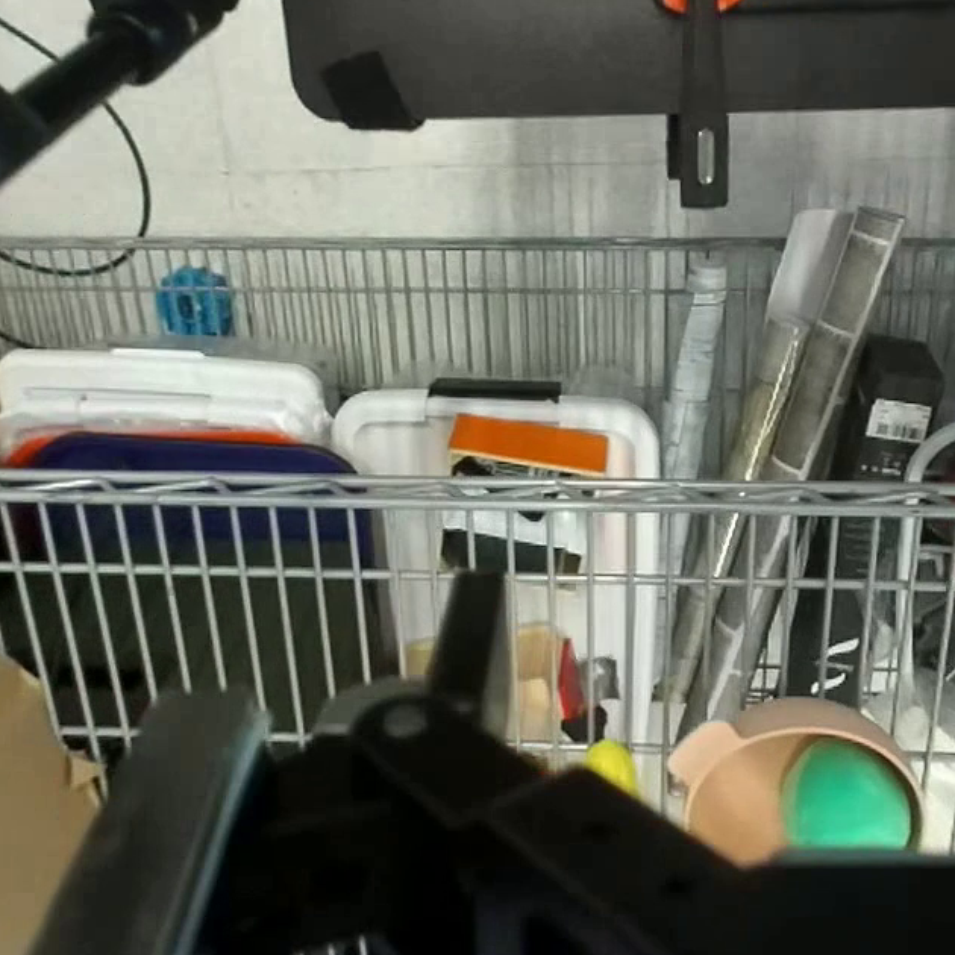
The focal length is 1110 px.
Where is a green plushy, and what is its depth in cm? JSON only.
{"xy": [842, 798], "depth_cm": 55.1}
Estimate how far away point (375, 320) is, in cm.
122.8
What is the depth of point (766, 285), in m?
1.156
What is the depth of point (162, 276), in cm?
123.3
